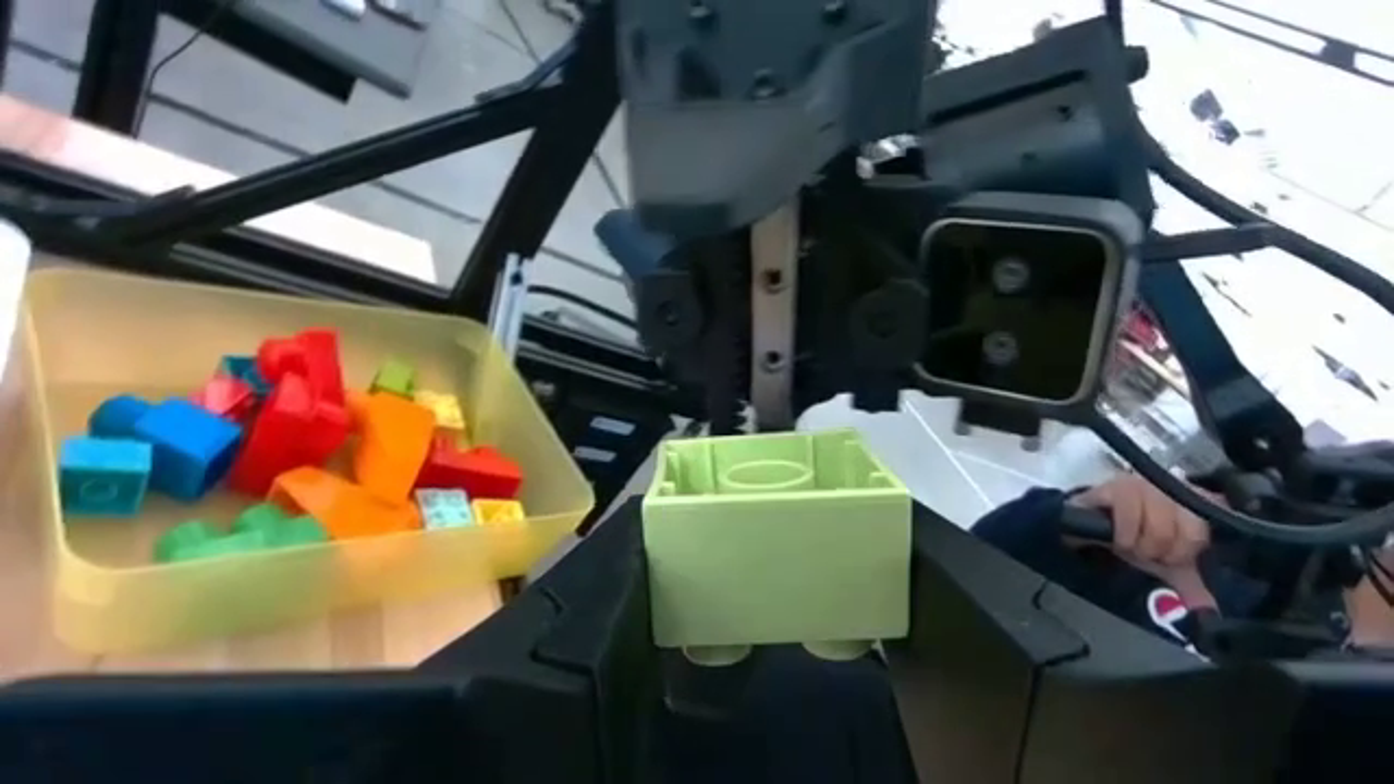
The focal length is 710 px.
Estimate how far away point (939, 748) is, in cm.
7.7
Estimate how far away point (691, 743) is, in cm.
81.8
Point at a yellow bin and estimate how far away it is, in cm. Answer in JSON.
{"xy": [127, 334], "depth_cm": 38.2}
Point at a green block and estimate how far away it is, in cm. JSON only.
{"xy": [776, 510], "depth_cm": 8.6}
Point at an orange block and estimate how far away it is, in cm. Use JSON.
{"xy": [395, 421], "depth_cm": 41.5}
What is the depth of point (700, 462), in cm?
10.6
